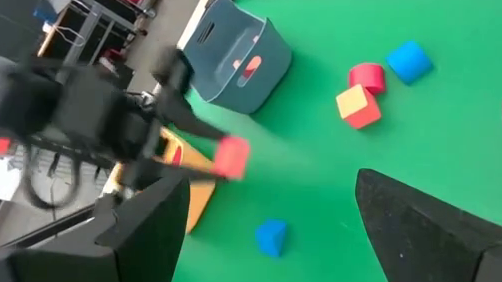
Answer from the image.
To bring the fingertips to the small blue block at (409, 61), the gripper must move 15.3 cm right, 0.5 cm up and 21.7 cm forward.
